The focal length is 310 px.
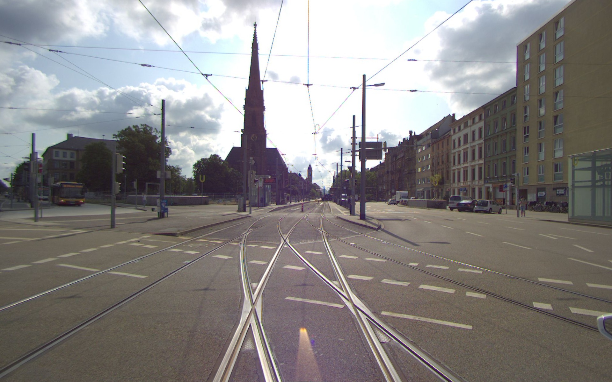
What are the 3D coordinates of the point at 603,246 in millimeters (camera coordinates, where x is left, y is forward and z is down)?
(-8961, 9519, 1550)

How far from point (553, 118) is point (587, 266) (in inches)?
1606

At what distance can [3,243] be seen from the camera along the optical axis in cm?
942

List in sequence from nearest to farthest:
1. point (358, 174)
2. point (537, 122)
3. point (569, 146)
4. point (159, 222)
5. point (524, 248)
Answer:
point (524, 248)
point (159, 222)
point (358, 174)
point (569, 146)
point (537, 122)

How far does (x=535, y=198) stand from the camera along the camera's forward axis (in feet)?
135

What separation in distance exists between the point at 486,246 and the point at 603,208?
48.7 ft

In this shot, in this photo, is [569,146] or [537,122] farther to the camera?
[537,122]

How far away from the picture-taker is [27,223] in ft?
49.3

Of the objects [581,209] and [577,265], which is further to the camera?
[581,209]

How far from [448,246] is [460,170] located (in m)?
60.6

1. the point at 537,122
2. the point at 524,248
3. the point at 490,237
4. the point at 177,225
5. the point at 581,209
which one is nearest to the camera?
the point at 524,248

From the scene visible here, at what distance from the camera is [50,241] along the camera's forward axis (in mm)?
9841

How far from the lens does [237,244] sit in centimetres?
948

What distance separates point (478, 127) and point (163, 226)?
5778cm

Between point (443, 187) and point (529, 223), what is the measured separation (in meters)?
58.8

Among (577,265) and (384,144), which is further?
(384,144)

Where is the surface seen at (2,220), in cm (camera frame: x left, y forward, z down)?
(1677, 1721, 142)

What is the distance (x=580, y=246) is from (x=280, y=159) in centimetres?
4414

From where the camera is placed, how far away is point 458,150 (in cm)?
6490

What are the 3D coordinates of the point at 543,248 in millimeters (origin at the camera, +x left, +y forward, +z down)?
(-6894, 9208, 1561)

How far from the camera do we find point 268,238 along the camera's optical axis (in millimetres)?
11325

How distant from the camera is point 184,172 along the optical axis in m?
22.2

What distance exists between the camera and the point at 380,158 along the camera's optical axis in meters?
27.9
